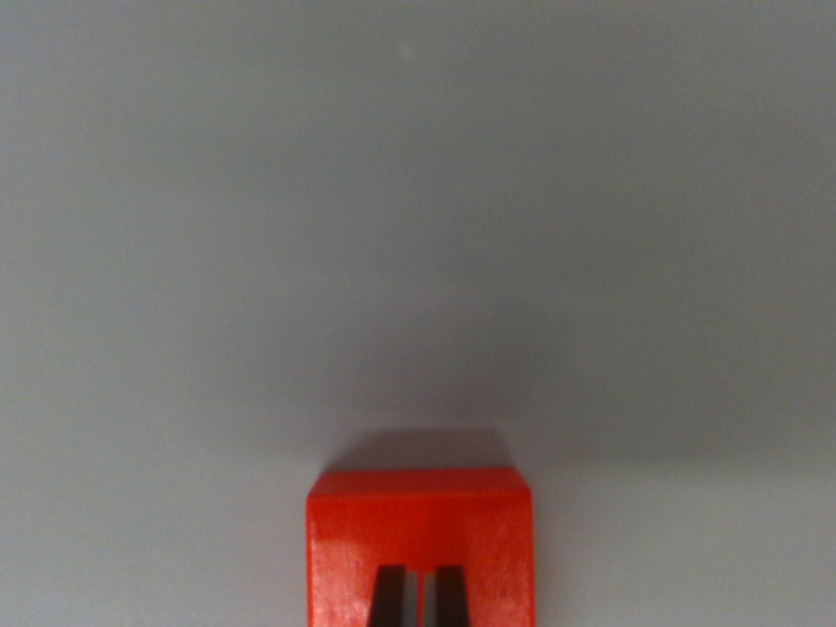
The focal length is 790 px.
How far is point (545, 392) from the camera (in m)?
0.175
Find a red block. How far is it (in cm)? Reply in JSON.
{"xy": [425, 521], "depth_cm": 15.3}
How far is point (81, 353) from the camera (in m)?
0.173
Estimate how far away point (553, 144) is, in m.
0.174
